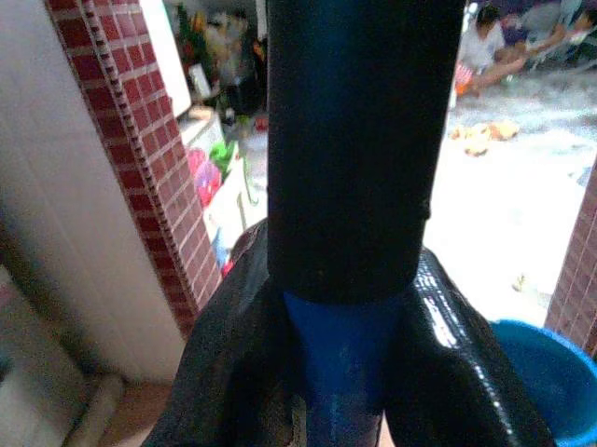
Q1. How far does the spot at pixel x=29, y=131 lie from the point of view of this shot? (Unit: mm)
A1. 710

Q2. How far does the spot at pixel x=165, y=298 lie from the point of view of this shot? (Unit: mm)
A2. 881

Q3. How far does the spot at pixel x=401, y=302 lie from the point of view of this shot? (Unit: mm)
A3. 63

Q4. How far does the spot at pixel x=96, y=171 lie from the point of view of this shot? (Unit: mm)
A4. 726

